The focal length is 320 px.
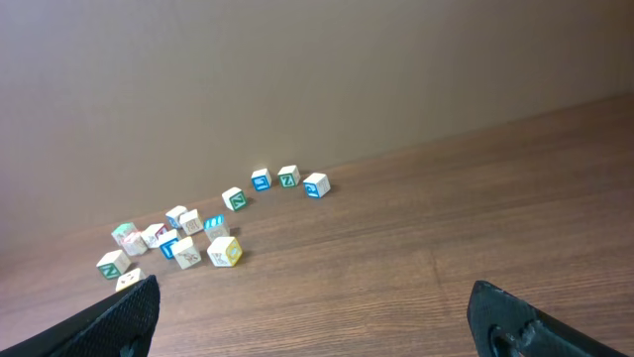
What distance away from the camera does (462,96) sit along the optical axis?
57.2 cm

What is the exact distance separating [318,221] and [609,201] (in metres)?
0.340

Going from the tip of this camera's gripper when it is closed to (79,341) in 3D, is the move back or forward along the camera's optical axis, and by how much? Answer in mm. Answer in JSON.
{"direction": "back", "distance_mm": 31}

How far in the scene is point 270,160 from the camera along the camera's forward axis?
0.640 metres

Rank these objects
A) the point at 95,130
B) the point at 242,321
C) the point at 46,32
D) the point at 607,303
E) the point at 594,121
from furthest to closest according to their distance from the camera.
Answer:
the point at 95,130
the point at 46,32
the point at 594,121
the point at 242,321
the point at 607,303

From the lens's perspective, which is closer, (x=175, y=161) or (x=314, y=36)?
(x=314, y=36)

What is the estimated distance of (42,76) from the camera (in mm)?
578

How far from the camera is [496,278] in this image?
29.9 centimetres

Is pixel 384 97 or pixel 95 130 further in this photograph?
pixel 95 130

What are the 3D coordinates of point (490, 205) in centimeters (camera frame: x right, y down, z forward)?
(21.8, 3.5, 39.3)

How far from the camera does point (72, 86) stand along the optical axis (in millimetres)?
586

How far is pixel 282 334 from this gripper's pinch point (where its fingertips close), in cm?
25.1

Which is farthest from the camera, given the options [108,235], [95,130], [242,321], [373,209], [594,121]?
[108,235]

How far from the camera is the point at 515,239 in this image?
33.4 cm

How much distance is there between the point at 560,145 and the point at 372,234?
315mm

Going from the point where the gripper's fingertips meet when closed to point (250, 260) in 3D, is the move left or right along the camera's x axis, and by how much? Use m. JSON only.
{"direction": "left", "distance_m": 0.087}

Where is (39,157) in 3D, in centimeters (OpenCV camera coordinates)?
(-56.3, -4.2, 65.2)

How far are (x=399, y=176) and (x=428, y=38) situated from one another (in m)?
0.235

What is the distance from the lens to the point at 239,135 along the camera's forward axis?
62.0 centimetres

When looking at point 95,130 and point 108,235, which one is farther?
point 108,235

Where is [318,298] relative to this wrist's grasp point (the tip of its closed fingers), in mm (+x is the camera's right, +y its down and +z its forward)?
(5, 94, 247)

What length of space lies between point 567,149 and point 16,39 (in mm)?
899

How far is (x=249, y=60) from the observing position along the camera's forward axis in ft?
1.832

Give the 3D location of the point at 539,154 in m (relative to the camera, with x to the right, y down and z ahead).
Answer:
(0.327, -0.034, 0.461)

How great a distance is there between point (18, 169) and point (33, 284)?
257 mm

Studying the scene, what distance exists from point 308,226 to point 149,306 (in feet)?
1.264

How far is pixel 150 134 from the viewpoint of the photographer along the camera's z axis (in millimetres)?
625
